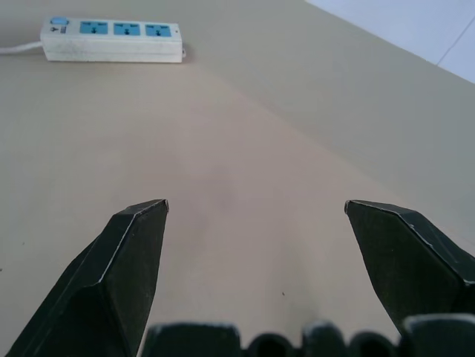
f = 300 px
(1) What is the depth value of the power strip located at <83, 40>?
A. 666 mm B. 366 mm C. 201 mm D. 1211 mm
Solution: B
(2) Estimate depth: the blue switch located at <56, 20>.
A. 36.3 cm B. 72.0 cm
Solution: A
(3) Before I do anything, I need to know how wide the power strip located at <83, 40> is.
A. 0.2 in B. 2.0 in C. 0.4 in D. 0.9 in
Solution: B
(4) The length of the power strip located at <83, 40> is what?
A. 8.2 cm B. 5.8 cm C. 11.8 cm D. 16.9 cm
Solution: D
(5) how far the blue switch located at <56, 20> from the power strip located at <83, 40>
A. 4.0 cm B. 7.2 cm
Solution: A
